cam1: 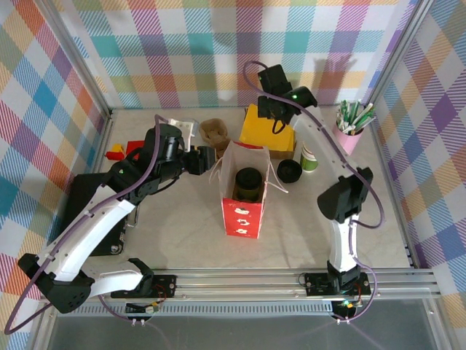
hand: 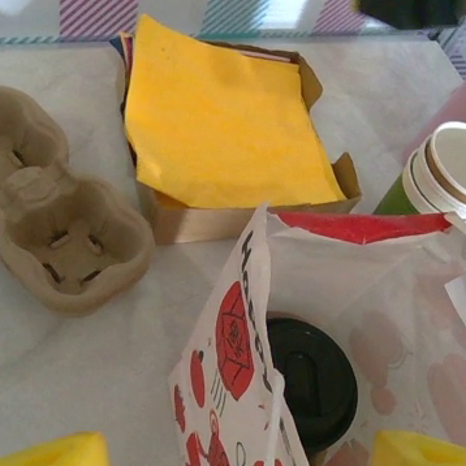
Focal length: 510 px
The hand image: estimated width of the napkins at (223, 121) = 21 cm
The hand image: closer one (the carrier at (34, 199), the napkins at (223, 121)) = the carrier
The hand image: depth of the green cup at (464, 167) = 44 cm
